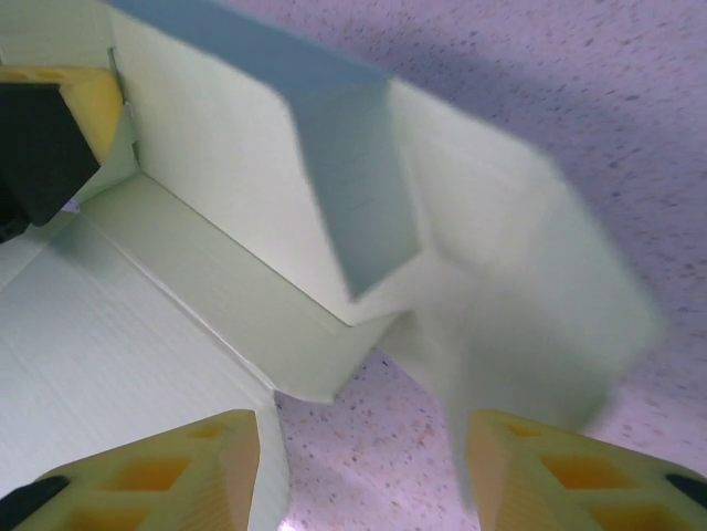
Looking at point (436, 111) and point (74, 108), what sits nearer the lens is point (436, 111).
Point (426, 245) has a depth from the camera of 5 in.
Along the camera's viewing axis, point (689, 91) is 9 in out.
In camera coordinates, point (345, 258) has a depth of 5 in.
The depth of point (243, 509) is 3 in.
